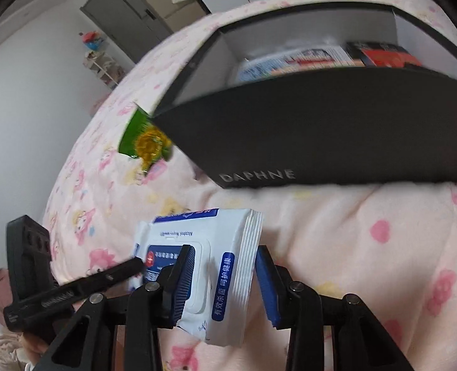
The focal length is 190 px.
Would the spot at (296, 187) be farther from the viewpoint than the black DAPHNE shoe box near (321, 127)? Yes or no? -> yes
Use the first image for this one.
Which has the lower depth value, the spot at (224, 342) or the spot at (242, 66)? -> the spot at (224, 342)
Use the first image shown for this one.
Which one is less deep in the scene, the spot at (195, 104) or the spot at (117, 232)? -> the spot at (195, 104)
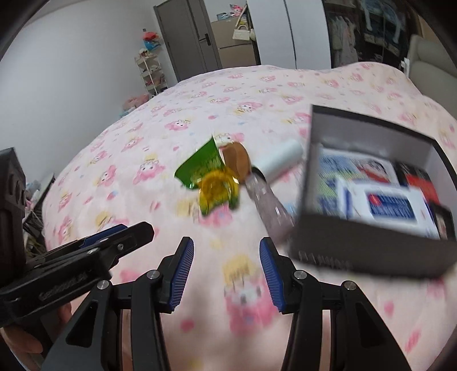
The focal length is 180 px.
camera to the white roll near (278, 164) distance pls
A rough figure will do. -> approximately 284 millimetres
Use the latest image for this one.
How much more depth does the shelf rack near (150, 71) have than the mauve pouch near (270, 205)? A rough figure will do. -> approximately 1637 millimetres
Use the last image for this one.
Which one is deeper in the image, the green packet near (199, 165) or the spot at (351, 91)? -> the spot at (351, 91)
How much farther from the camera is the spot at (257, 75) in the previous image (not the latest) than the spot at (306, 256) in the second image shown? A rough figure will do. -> 37 millimetres
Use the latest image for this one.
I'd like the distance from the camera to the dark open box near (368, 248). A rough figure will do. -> approximately 122 millimetres
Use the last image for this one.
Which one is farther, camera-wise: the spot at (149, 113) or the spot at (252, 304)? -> the spot at (149, 113)
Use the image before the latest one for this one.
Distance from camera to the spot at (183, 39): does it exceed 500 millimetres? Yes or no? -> yes
